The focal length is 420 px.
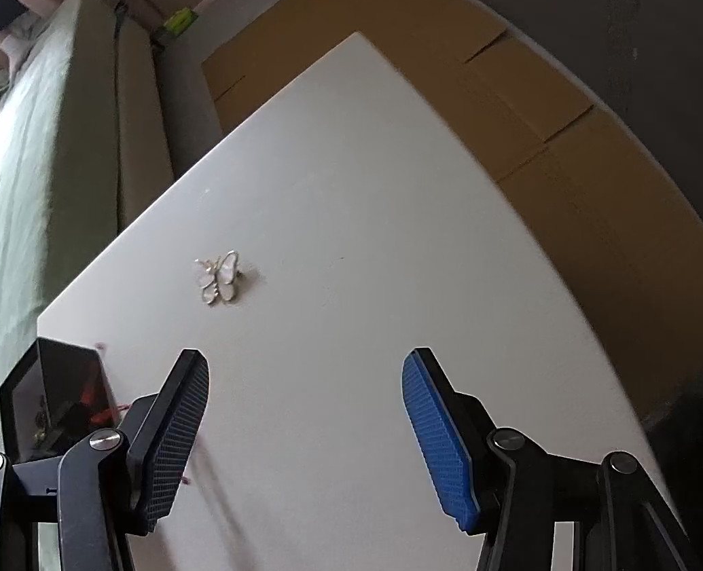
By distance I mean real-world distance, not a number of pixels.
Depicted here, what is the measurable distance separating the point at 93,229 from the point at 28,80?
736 mm

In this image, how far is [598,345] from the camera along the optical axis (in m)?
0.150

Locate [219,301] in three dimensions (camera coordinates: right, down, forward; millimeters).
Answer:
(-81, 10, 252)

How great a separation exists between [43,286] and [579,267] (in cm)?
71.8

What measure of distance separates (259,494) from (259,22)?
125.1 cm

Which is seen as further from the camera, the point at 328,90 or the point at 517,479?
the point at 328,90

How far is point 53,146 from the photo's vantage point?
0.533 metres

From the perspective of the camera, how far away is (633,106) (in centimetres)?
49.1

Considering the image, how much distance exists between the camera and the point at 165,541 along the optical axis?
0.220 m

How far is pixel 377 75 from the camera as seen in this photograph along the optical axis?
0.773 ft

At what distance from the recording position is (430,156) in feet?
0.679

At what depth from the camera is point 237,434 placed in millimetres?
221

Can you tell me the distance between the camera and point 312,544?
0.183 metres

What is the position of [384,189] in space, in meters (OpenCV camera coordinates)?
(0.018, -0.050, 0.217)

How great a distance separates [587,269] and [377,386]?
0.485m

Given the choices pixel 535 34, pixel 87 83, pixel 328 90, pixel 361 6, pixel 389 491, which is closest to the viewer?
pixel 389 491

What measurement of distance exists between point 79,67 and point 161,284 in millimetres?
788

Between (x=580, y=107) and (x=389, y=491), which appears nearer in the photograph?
(x=389, y=491)

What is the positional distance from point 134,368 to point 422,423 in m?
0.246

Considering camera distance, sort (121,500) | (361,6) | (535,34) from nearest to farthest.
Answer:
1. (121,500)
2. (535,34)
3. (361,6)

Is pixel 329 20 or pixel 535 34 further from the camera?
pixel 329 20

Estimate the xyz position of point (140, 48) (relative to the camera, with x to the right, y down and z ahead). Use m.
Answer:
(-0.661, -0.756, 1.059)

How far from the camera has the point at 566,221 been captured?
0.570 meters
